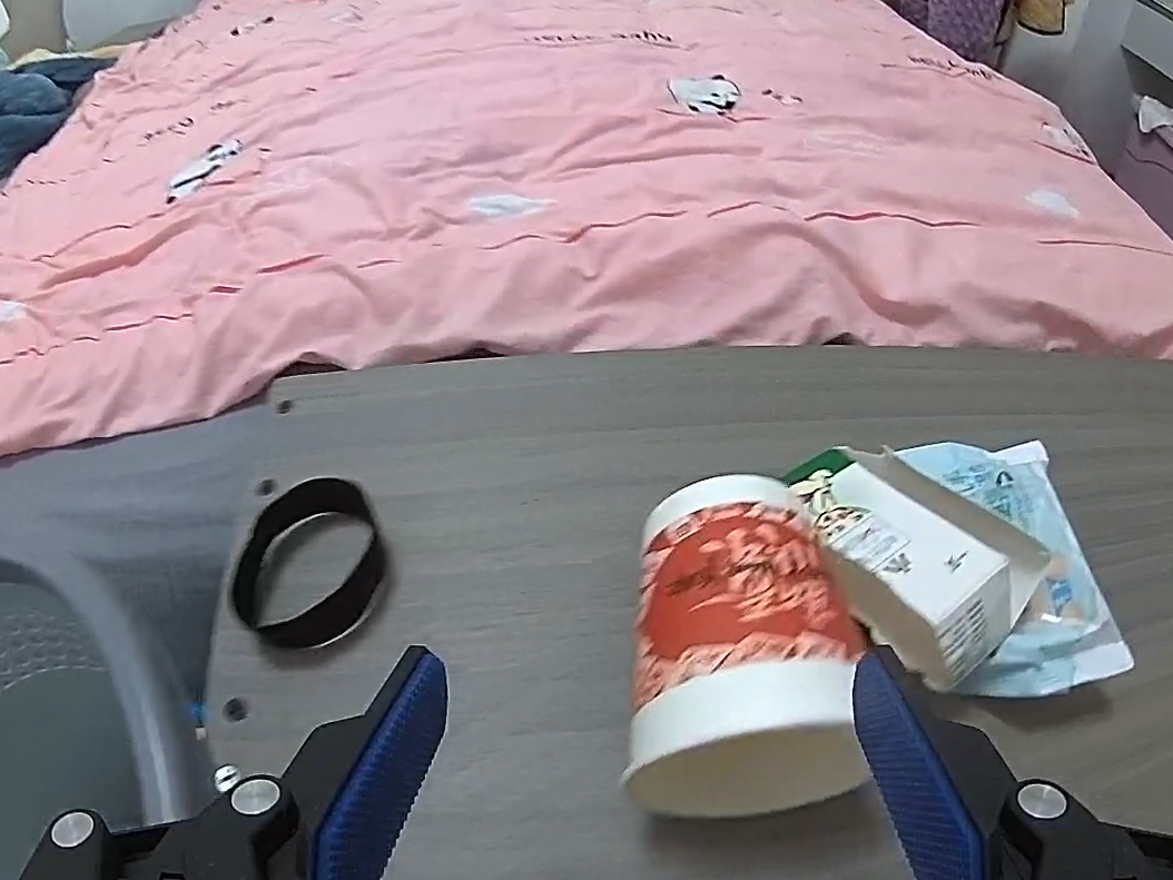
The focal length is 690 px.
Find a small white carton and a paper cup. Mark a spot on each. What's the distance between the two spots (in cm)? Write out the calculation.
Small white carton: pixel (938, 572), depth: about 18.9 cm
Paper cup: pixel (747, 642), depth: about 15.3 cm
Difference in the image plane: about 6.4 cm
Depth difference = 18.9 - 15.3 = 3.6 cm
Straight-line distance = sqrt(difference in the image plane^2 + depth difference^2) = sqrt(6.4^2 + 3.6^2) = 7.3 cm
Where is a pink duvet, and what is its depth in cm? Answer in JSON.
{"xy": [469, 155], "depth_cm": 57.0}
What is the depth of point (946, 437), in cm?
28.0
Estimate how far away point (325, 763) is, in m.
0.08
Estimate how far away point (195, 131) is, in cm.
63.6
